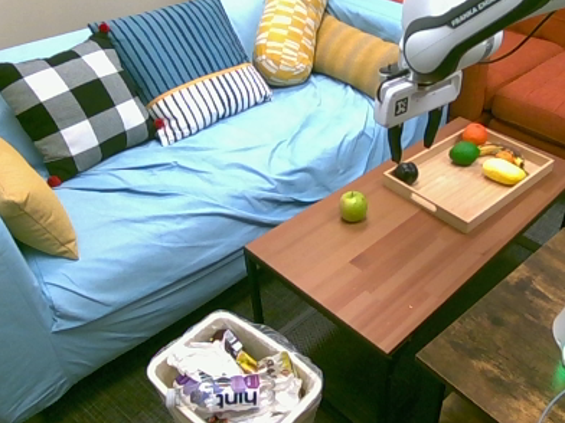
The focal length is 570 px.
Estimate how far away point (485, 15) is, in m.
0.792
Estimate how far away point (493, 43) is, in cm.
92.8
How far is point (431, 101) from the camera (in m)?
1.086
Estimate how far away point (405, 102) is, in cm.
103.7
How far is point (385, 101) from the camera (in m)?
1.008
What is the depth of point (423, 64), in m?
0.872
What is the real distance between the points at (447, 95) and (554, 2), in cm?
37.0
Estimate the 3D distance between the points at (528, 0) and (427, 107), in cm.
35.9
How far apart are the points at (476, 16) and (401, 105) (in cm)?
26.5
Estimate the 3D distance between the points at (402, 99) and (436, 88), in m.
0.087
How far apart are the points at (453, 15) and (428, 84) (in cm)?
22.5
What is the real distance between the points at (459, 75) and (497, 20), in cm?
31.2
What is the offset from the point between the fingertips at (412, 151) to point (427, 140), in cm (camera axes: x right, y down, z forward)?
3.1, -2.4, 1.3
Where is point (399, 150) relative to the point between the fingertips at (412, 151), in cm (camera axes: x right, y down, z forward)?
-3.0, 0.0, -5.0
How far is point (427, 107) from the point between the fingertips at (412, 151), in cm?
10.8
